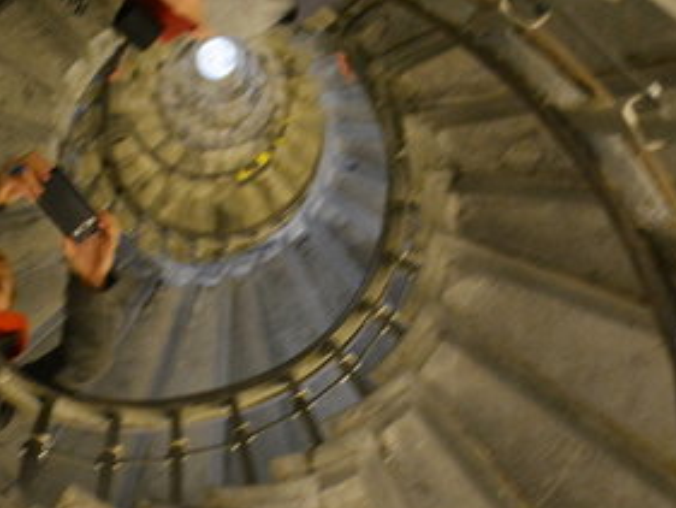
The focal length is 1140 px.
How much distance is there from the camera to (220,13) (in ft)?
13.7

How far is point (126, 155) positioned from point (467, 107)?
3476 millimetres

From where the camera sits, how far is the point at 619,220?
2.82 m

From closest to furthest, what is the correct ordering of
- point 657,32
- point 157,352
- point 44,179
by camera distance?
point 657,32 → point 44,179 → point 157,352

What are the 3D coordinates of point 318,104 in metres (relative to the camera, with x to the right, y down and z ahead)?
(-0.12, -0.92, 7.07)

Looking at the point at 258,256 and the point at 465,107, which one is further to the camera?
the point at 258,256

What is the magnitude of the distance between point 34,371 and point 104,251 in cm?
66

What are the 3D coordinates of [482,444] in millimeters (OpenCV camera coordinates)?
(521, 693, 4200)

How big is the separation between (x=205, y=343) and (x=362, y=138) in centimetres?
154

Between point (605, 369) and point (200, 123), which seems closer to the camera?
point (605, 369)

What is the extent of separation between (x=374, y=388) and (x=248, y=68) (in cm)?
333

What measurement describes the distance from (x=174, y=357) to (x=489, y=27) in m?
3.55

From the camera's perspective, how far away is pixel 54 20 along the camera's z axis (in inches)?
211

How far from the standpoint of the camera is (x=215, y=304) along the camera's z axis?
6718mm

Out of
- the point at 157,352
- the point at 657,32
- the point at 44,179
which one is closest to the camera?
the point at 657,32

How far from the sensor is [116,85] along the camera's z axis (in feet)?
22.5

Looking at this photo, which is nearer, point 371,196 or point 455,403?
point 455,403

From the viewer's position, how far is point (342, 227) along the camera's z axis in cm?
674

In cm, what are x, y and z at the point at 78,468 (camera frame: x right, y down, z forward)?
(-118, 98, 508)

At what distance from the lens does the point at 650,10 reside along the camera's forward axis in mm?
3293

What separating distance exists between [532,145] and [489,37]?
106 cm

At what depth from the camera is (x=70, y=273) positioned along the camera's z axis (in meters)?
5.57

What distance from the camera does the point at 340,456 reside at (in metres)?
4.24
